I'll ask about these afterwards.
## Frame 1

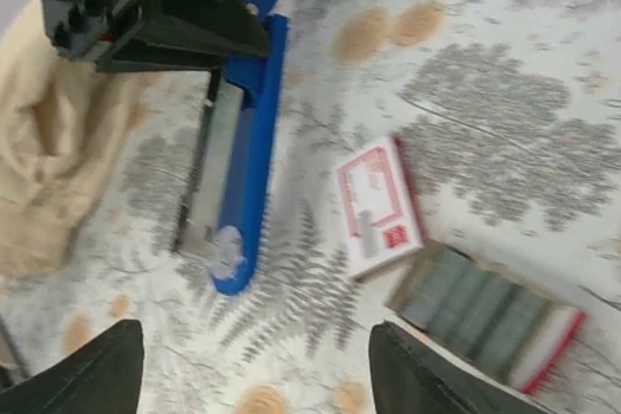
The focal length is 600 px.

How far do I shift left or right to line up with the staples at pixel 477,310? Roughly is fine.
9 cm to the right
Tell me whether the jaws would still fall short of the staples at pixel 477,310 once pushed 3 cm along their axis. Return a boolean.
true
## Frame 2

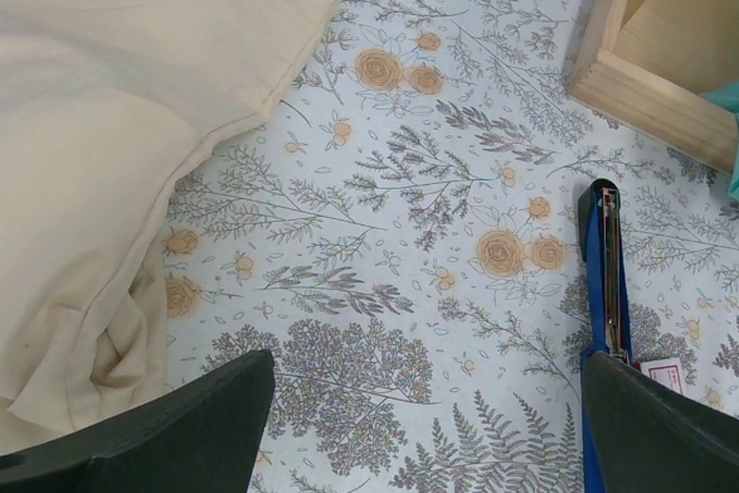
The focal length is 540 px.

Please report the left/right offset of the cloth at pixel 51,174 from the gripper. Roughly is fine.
19 cm to the left
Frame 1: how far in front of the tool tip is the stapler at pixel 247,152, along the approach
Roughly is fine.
approximately 16 cm
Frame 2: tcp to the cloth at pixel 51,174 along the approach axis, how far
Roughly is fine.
approximately 13 cm
